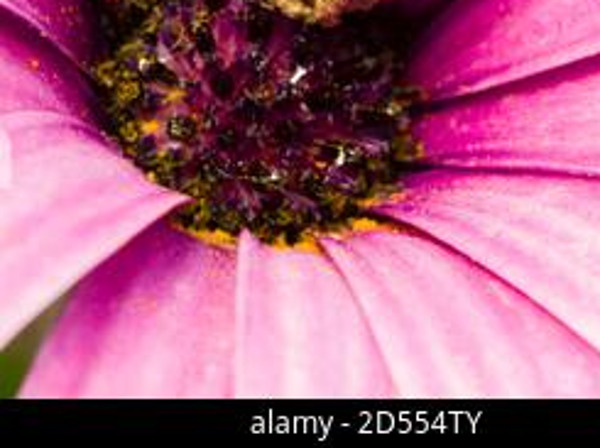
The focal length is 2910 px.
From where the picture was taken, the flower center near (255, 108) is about 13 cm away.
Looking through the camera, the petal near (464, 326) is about 11 cm away.
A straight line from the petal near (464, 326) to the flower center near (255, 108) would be 2 cm long.
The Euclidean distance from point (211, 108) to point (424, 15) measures 1 cm.
